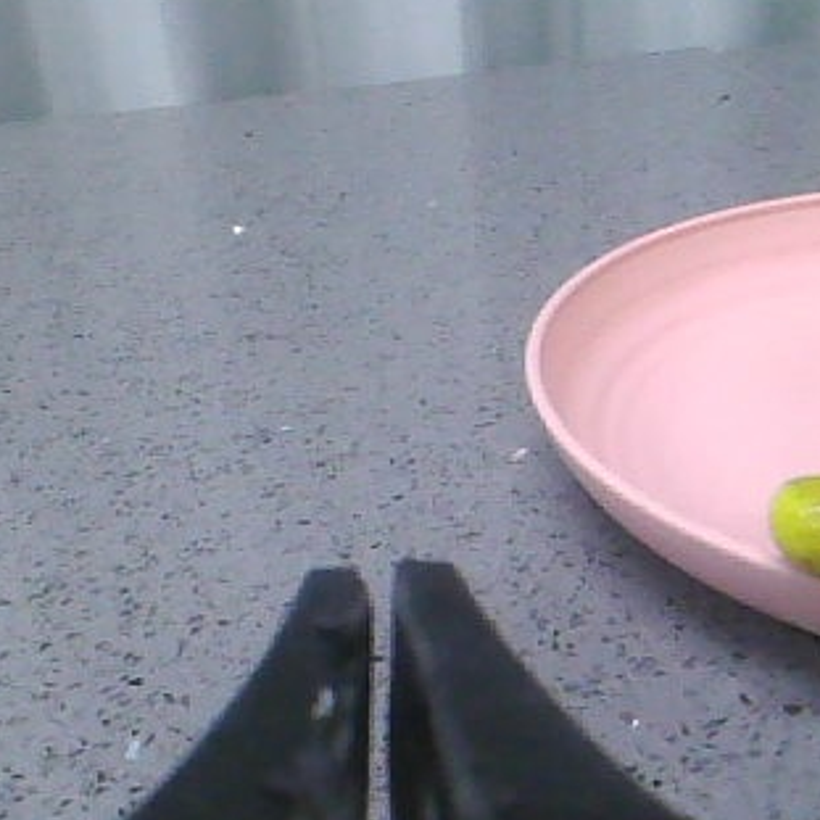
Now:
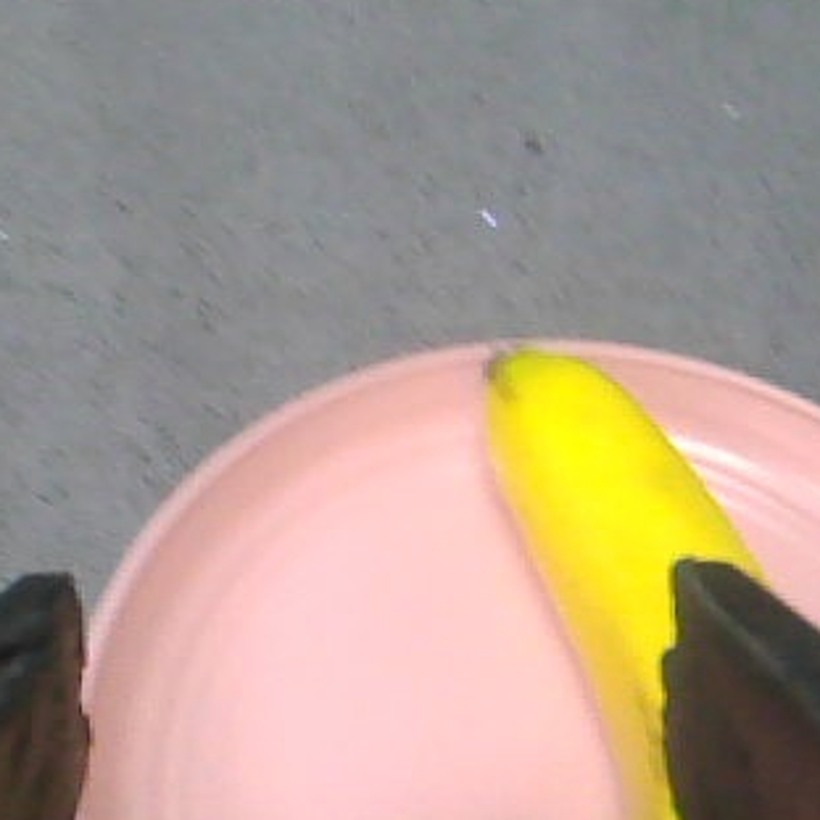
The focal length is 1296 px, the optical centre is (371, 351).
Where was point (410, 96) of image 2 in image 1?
[788, 130]
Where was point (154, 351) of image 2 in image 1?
[570, 251]
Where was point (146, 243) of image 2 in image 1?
[558, 202]
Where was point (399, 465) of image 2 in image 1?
[802, 283]
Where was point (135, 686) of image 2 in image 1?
[575, 370]
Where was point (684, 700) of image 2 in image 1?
on the gripper
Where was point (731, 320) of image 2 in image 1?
out of view
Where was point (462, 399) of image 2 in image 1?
out of view
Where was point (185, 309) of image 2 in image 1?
[595, 231]
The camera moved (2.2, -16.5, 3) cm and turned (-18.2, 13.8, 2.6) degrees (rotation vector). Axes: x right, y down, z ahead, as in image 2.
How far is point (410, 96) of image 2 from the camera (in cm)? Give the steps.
In image 1: (788, 130)
Lens distortion: small
Corrected for the turn = (788, 130) rotated by (18.2, -13.8, -2.6) degrees = (467, -327)
Shift in y = -327 − 96 = -423 px
Pixels from centre = -327 − 351 = -678 px
Depth = (focal length × move down − pixels from centre × move ahead) / shift = (1296 × (-16.5) − (-678) × 3) / (-423) = (-21384 − (-2034)) / (-423) = -19350 / (-423) = 45.7 cm
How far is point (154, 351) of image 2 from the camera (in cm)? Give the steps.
In image 1: (570, 251)
Lens distortion: small
Corrected for the turn = (570, 251) rotated by (18.2, -13.8, -2.6) degrees = (242, -191)
Shift in y = -191 − 351 = -542 px
Pixels from centre = -191 − 351 = -542 px
Depth = (focal length × move down − pixels from centre × move ahead) / shift = (1296 × (-16.5) − (-542) × 3) / (-542) = (-21384 − (-1626)) / (-542) = -19758 / (-542) = 36.5 cm
